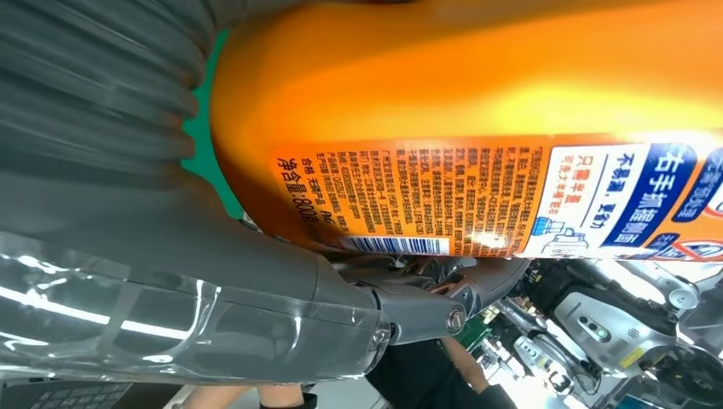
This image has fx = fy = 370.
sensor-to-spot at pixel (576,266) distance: 1.5 meters
